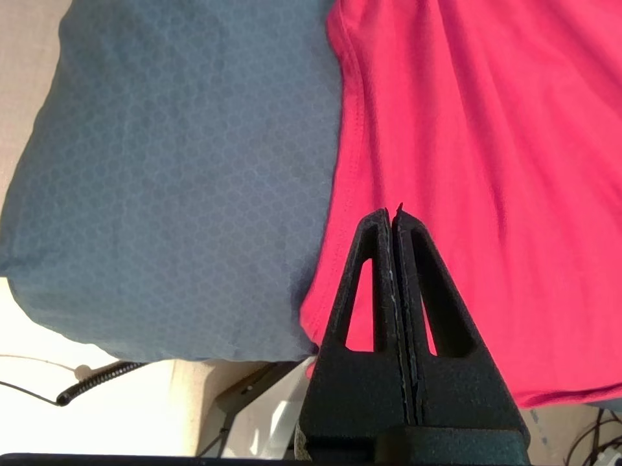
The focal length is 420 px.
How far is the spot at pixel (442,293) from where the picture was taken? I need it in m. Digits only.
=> 0.098
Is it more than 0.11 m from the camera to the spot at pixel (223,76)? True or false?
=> true
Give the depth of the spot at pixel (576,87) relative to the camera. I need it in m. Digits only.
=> 0.294
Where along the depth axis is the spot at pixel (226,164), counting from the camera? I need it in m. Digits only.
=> 0.226
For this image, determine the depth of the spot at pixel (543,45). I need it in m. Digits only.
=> 0.280
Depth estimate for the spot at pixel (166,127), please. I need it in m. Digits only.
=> 0.220
